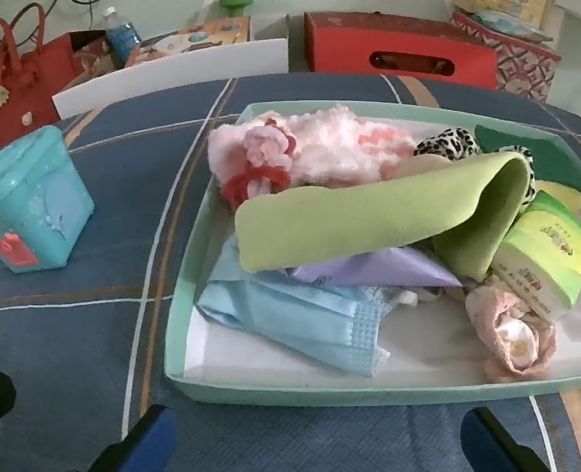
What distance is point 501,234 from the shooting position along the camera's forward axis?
12.1 centimetres

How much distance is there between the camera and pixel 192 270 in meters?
0.163

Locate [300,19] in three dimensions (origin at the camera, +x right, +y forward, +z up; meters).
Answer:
(0.011, 0.671, 0.500)

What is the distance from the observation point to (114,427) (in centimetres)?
13.2

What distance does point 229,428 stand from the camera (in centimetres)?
13.1

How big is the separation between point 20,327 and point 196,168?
0.181 m

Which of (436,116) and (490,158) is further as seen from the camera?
(436,116)

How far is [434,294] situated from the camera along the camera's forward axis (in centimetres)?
16.3

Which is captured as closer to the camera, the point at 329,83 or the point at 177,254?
the point at 177,254

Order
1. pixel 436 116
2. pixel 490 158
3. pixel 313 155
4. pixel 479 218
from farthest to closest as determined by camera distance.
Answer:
pixel 436 116
pixel 313 155
pixel 479 218
pixel 490 158

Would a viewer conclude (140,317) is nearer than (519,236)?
No

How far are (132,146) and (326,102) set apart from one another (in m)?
0.195

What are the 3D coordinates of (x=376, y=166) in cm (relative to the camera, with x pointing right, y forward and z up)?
(5.0, 19.7, 4.3)

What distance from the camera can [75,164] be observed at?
316mm

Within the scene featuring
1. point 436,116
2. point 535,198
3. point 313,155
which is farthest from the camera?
point 436,116

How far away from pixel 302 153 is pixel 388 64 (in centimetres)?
42.0

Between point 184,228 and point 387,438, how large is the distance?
174mm

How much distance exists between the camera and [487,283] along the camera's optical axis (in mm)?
143

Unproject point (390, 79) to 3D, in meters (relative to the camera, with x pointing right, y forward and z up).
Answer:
(0.125, 0.408, 0.213)

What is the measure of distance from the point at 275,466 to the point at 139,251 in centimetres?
15.6

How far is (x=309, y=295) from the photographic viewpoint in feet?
0.462

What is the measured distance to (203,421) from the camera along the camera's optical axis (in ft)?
0.440

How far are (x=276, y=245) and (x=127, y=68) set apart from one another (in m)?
0.508
